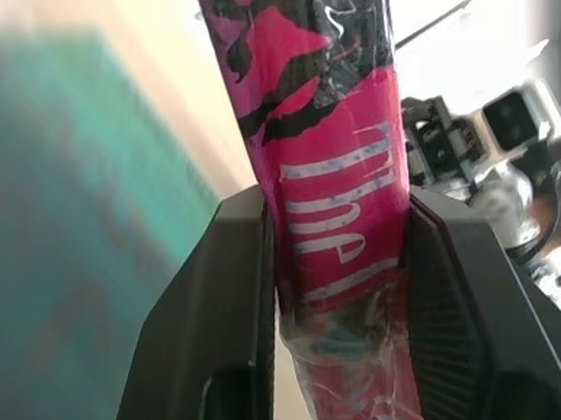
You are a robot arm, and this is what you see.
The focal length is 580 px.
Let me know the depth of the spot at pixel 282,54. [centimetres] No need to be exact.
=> 7 cm.
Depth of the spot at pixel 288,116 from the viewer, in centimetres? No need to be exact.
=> 7 cm.
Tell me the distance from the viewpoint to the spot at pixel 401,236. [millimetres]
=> 83 mm.
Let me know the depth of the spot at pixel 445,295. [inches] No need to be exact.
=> 3 in.
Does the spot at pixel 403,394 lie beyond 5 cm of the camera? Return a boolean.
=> True
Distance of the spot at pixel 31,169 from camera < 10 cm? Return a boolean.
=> False
